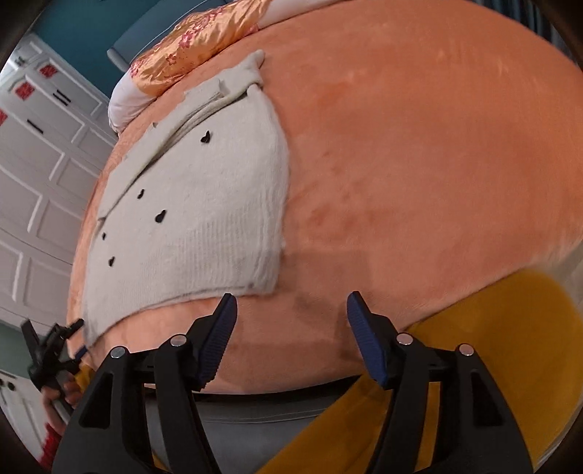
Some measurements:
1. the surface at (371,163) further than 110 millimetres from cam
yes
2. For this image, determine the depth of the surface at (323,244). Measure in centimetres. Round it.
Roughly 16 centimetres from the viewpoint.
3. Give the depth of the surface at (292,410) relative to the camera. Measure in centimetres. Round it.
Approximately 12 centimetres.
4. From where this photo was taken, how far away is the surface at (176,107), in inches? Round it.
Close to 17 inches.
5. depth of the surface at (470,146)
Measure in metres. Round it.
Approximately 0.13 metres.
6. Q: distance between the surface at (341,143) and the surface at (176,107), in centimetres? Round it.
About 46 centimetres.
